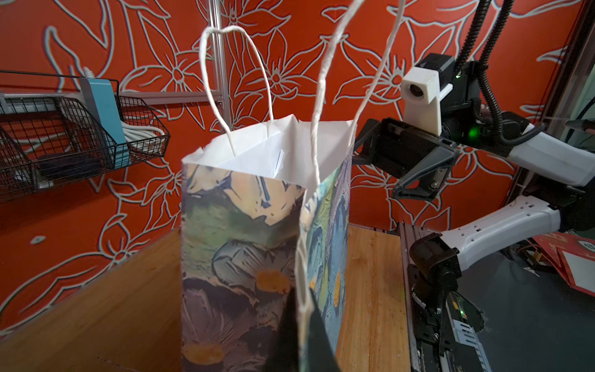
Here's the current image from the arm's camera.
Input: closer to camera: the surface at (407, 104) or the surface at (164, 113)?
Output: The surface at (407, 104).
Input: Depth reading at the surface at (142, 219)?
Output: 24.7 inches.
Input: For this photo, is the surface at (415, 38) or the surface at (354, 292) closer to the camera?
Output: The surface at (354, 292).
Input: How much distance separates the camera from the surface at (447, 268)?
Output: 15.8 inches.
Input: Compute the depth of the surface at (380, 257) in camera coordinates.
Output: 23.2 inches.
Input: how far is the surface at (447, 268) from the surface at (142, 219) in real life
Output: 31.3 inches.
